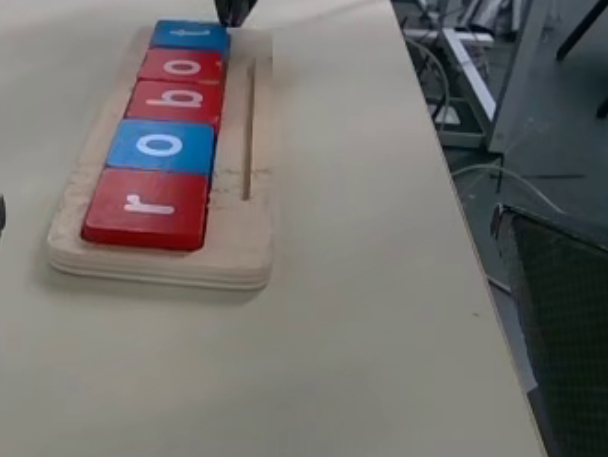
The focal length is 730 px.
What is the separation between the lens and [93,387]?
0.160 m

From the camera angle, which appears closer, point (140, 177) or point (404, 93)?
point (140, 177)

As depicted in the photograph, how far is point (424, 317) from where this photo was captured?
0.198 meters

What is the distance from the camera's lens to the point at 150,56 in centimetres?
29.1

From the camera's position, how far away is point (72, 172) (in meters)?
0.233

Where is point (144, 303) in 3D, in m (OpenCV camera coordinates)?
(-0.042, 0.019, 0.186)

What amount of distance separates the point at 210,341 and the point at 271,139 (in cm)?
9.4

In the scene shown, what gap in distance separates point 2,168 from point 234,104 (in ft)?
0.300

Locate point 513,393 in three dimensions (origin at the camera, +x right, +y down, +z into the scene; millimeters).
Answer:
(48, 39, 182)

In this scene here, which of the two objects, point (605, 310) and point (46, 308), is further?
point (46, 308)

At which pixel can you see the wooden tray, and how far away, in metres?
[253, 192], 0.220 metres

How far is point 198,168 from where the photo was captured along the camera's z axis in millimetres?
222

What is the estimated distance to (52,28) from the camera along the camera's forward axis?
33.6 cm

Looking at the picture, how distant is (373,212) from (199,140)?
0.200ft

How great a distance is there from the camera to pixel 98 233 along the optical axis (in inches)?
7.48

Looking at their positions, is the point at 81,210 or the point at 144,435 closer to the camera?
the point at 144,435

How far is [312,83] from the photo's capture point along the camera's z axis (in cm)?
31.6

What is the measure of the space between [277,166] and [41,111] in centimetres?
9.6
